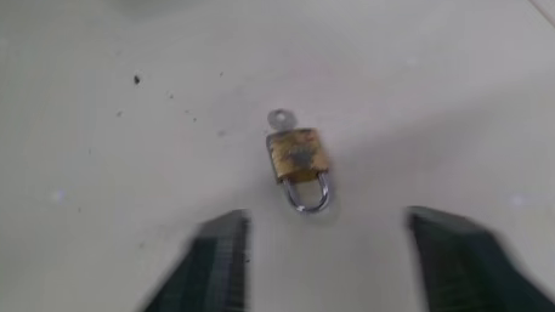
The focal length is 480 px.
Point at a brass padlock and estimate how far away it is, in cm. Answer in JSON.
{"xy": [299, 159], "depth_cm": 21.6}
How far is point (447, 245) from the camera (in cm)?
8.0
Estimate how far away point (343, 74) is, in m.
0.249
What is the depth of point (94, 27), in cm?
24.6
